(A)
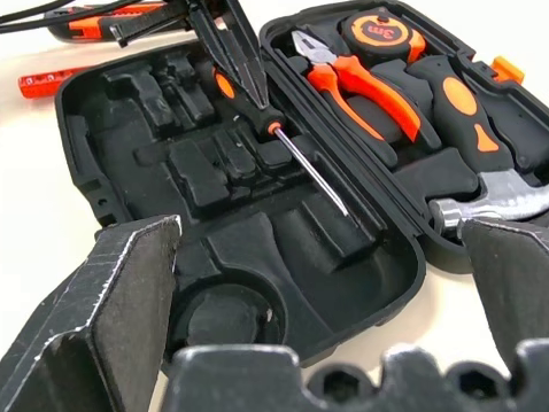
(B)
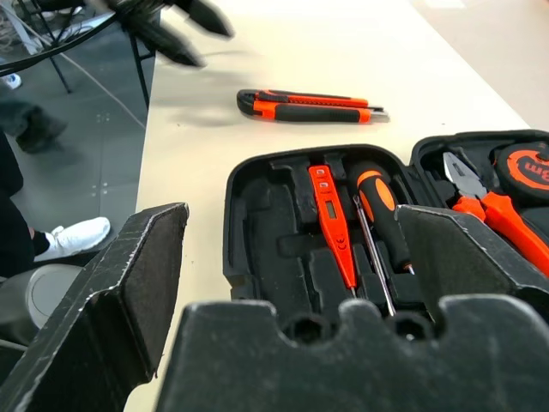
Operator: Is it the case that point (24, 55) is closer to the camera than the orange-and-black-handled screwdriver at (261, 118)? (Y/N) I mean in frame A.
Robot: N
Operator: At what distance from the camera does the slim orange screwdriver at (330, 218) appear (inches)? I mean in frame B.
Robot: around 9.6 inches
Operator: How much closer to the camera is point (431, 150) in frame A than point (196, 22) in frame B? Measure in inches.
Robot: 2.9 inches
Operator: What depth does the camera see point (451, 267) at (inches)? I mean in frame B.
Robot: around 2.9 inches
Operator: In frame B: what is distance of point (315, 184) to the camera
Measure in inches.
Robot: around 10.3 inches
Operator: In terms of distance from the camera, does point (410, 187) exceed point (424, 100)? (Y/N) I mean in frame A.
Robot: N
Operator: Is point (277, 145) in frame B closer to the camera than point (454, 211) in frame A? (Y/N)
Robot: N
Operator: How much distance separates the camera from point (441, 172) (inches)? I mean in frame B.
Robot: around 10.8 inches
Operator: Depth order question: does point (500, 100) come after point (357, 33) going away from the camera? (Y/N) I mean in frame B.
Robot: N
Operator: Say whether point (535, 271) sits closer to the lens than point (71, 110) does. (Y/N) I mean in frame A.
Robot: Y
